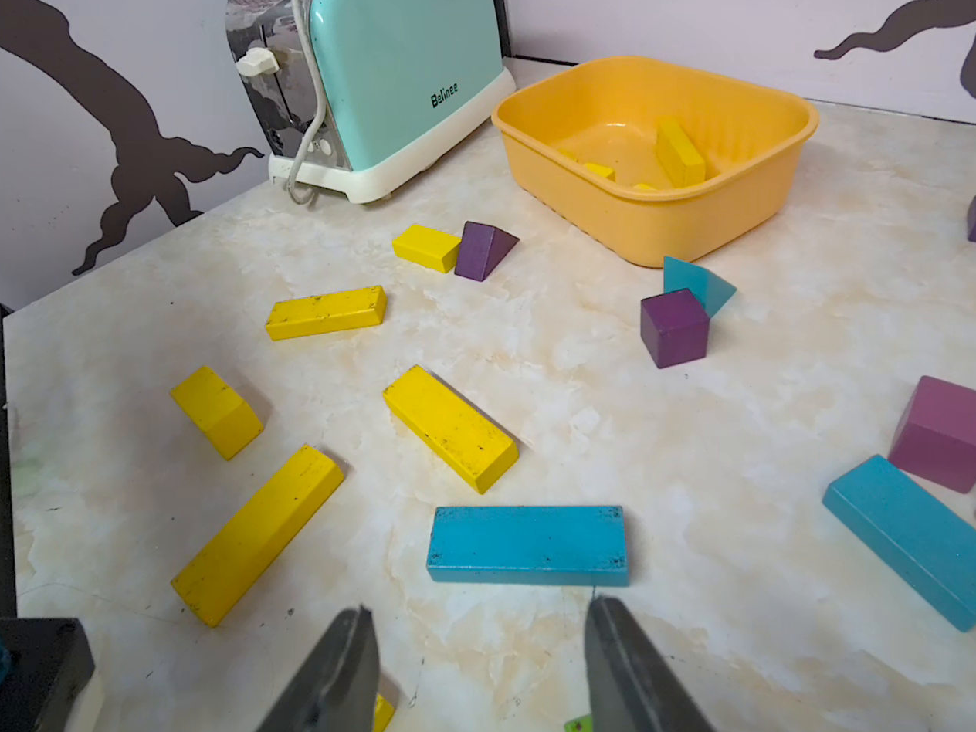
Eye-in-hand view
the blue bar left/right of gripper: right
remaining stroke from the fingertips to the blue bar (mm): 111
